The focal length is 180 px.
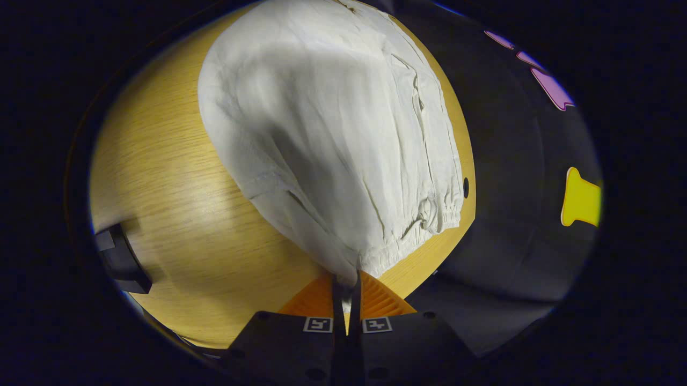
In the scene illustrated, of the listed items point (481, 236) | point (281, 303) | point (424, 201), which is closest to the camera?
point (281, 303)

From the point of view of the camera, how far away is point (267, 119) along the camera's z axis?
3.70 inches

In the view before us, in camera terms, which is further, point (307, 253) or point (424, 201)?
point (424, 201)

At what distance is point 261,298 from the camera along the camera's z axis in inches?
3.80

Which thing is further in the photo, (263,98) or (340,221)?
(340,221)

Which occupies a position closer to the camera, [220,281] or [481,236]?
[220,281]

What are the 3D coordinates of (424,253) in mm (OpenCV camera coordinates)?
(116, 92, 216)

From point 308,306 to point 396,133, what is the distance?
184 millimetres

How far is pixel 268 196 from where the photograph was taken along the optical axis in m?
0.096

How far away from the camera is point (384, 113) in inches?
5.84

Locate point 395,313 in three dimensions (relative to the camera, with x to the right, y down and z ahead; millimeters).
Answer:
(28, 71, 69)

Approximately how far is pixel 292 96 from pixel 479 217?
58.5cm

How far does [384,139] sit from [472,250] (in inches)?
20.39

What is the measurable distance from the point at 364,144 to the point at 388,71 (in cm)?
13.2

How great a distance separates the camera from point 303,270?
0.117m

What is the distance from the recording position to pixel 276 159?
0.330 feet

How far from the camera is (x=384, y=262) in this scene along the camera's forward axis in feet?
0.507

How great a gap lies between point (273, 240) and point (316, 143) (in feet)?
0.270

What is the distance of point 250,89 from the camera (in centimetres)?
8.2

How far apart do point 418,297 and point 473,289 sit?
18.6cm

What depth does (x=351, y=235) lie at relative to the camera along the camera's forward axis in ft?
0.445

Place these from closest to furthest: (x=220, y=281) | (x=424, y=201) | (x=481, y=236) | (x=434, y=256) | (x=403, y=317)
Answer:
(x=403, y=317)
(x=220, y=281)
(x=424, y=201)
(x=434, y=256)
(x=481, y=236)

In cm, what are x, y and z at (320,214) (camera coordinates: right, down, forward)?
(-1.7, 1.4, 12.2)
